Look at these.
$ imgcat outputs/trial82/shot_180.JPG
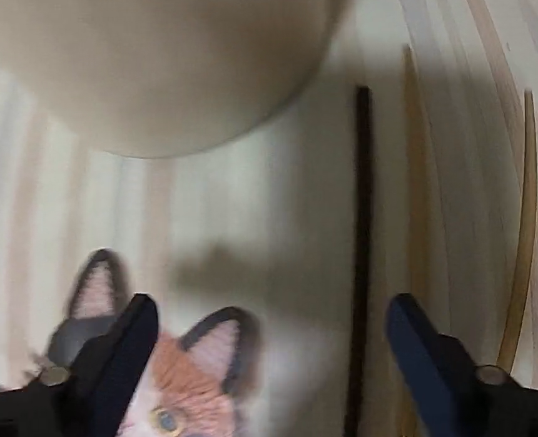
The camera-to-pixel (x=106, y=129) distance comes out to fourteen centimetres.
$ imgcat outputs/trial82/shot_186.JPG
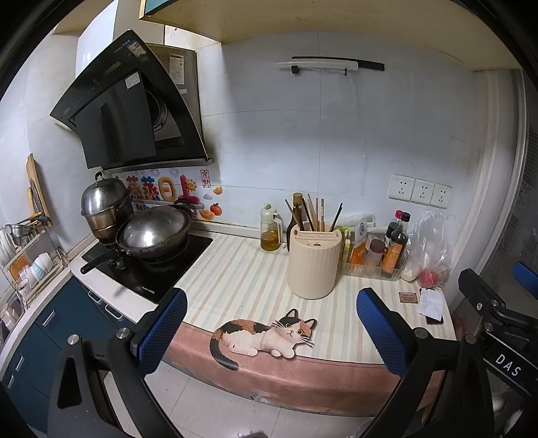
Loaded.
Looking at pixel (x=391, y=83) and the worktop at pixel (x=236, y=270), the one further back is the worktop at pixel (x=236, y=270).
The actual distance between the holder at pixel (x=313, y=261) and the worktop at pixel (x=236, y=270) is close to thirty-two centimetres.
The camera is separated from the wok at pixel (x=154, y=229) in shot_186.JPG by sixty-nine centimetres.
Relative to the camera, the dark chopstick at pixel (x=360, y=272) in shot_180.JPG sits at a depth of sixteen centimetres.
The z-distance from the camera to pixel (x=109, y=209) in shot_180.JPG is seventeen centimetres.
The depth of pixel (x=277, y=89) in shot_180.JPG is sixteen centimetres.
